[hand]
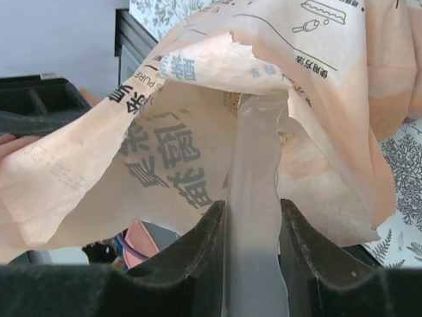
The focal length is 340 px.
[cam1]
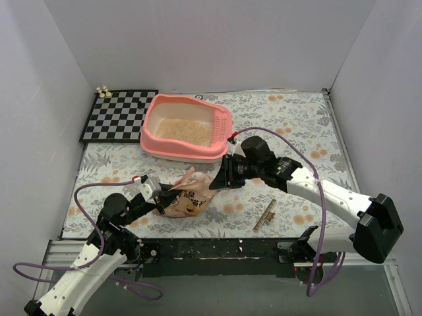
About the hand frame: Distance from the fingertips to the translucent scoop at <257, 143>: 28 mm.
